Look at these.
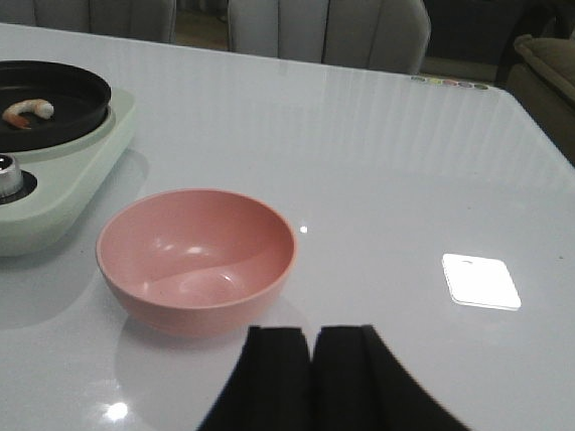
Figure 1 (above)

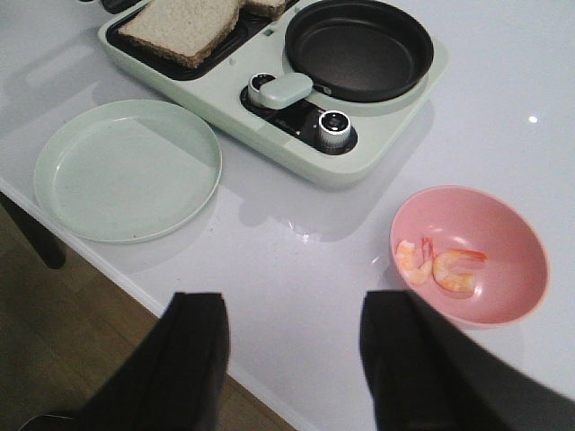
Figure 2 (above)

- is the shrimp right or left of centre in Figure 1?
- Left.
